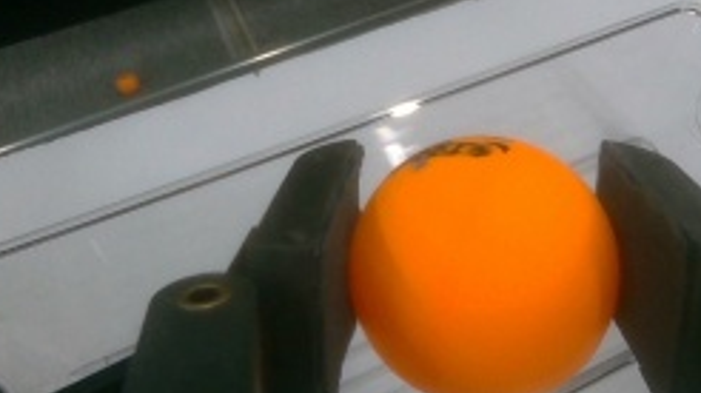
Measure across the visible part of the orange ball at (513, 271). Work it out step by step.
Physical size ≈ 3.5 cm
Opposite edges: (351, 271), (616, 271)
Size in pixels = 616 - 351 = 265 px
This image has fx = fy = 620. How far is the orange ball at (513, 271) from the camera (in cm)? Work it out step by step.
Depth = focal length · physical size / size in pixels = 620 · 3.5 / 265 = 8.2 cm
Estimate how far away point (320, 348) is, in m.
0.072
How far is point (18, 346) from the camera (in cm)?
18.7
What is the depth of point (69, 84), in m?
1.221
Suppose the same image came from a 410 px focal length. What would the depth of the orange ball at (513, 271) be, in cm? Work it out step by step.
Depth = focal length · physical size / size in pixels = 410 · 3.5 / 265 = 5.4 cm
